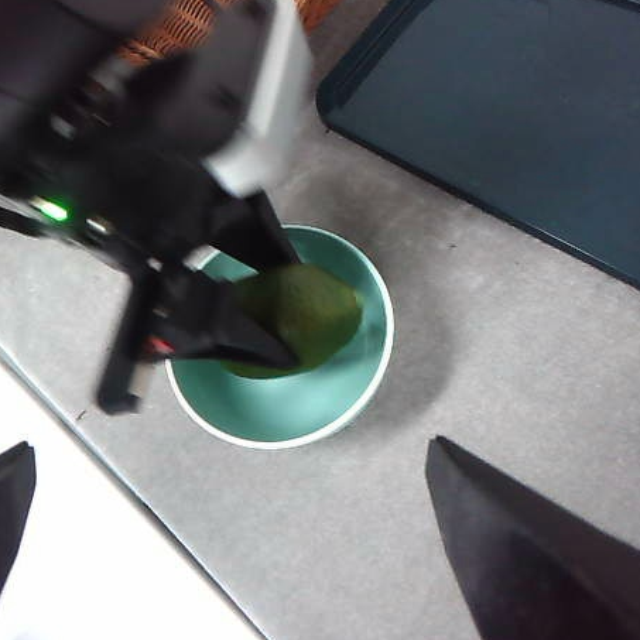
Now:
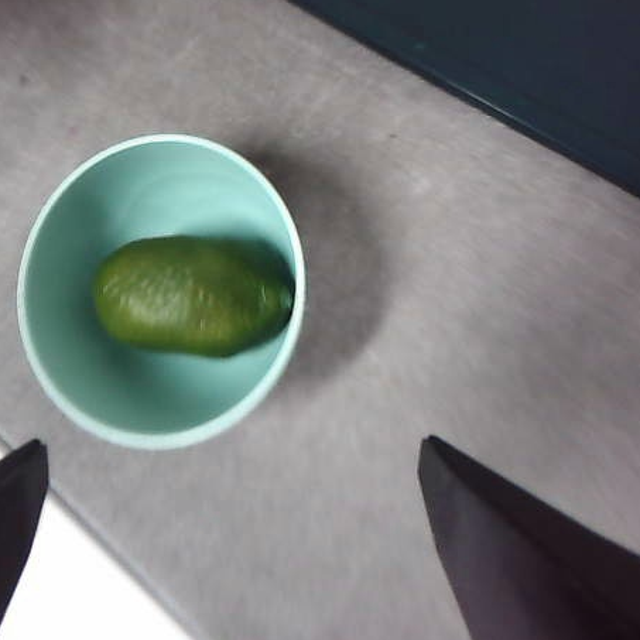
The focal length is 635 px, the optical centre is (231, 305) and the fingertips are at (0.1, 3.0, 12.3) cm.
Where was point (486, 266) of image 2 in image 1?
[530, 341]
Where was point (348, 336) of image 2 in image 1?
[418, 394]
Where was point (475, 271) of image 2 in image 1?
[521, 346]
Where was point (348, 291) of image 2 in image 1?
[417, 358]
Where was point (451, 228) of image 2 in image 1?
[501, 312]
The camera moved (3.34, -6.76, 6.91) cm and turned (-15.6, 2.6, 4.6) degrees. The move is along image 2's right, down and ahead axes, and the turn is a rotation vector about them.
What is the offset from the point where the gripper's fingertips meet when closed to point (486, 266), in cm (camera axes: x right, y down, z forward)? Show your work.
Same point in image 1: (530, 341)
Lens distortion: small
Corrected for the turn = (530, 341) rotated by (15.6, -2.6, -4.6) degrees = (498, 144)
Disparity in y = 144 - 266 = -122 px
Pixels from centre = 144 - 305 = -161 px
Depth = (focal length · move down - pixels from centre · move ahead) / disparity = (635 · (-6.76) - (-161) · 6.91) / (-122) = (-4292.6 - (-1112.51)) / (-122) = -3180.09 / (-122) = 26.1 cm
Right of the camera = (x - centre x) · depth / focal length = (486 - 231) · 26.1 / 635 = 10.5 cm
Down from the camera = (y - centre y) · depth / focal length = (266 - 305) · 26.1 / 635 = -1.6 cm
From the fingertips = (right, down, depth) - fingertips = (10.5, -1.6, 26.1) - (0.1, 3.0, 12.3) = (10.4, -4.6, 13.8) cm
Between the fingers? no
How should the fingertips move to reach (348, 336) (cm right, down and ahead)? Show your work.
Same point in image 1: (418, 394)
Lens distortion: small
Corrected for the turn = (418, 394) rotated by (15.6, -2.6, -4.6) degrees = (387, 206)
Disparity in y = 206 - 336 = -130 px
Pixels from centre = 206 - 305 = -99 px
Depth = (focal length · move down - pixels from centre · move ahead) / disparity = (635 · (-6.76) - (-99) · 6.91) / (-130) = (-4292.6 - (-684.09)) / (-130) = -3608.51 / (-130) = 27.8 cm
Right of the camera = (x - centre x) · depth / focal length = (348 - 231) · 27.8 / 635 = 5.1 cm
Down from the camera = (y - centre y) · depth / focal length = (336 - 305) · 27.8 / 635 = 1.4 cm
From the fingertips = (right, down, depth) - fingertips = (5.1, 1.4, 27.8) - (0.1, 3.0, 12.3) = (5.0, -1.6, 15.5) cm
Between the fingers? no
